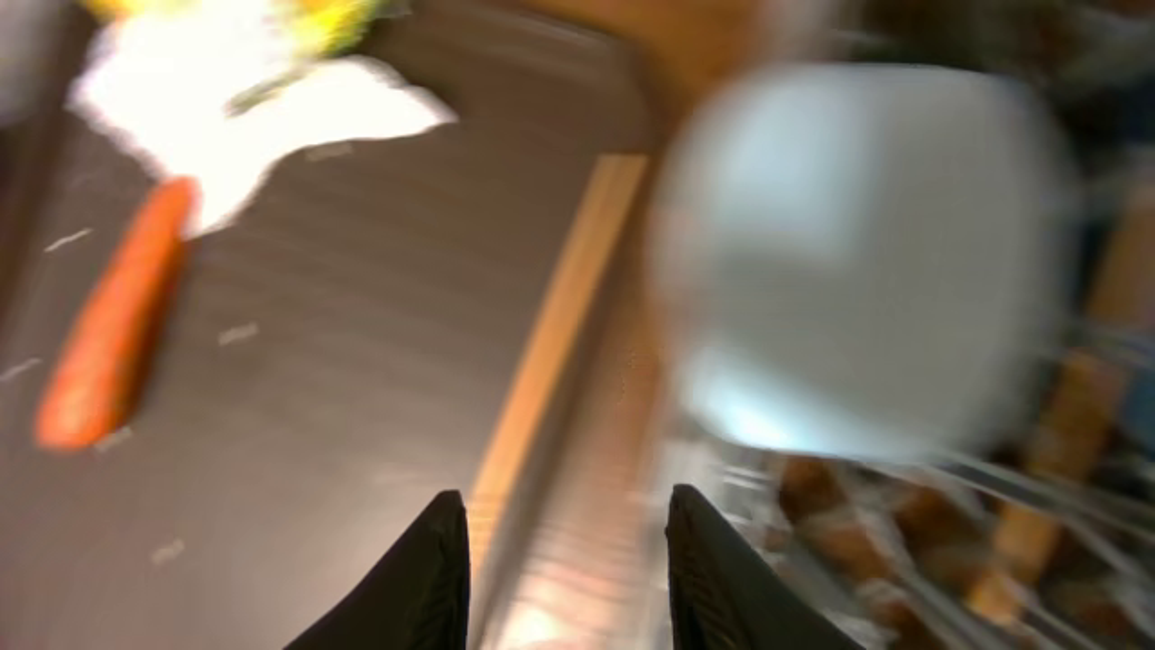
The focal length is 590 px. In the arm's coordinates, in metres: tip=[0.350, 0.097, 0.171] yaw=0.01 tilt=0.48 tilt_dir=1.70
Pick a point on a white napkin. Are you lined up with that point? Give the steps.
White napkin: at (174, 62)
Where the gripper would land: (597, 416)
Offset right in the picture ≈ -0.187 m
Offset up in the picture ≈ 0.157 m
Picture right, in the arm's axes = (cos(yaw), sin(yaw)) = (cos(0.01), sin(0.01)) = (1.000, 0.010)
Picture up, in the arm's axes = (-sin(yaw), cos(yaw)) = (-0.010, 1.000)
Move = offset right × picture right + offset up × picture up = -0.187 × (1.000, 0.010) + 0.157 × (-0.010, 1.000) = (-0.189, 0.155) m
Target = tip + move = (0.350, 0.097) + (-0.189, 0.155) = (0.161, 0.252) m
Distance to move = √((-0.189)² + 0.155²) = 0.244 m
Lined up (within 0.02 m)? 0.244 ≥ 0.02, so no
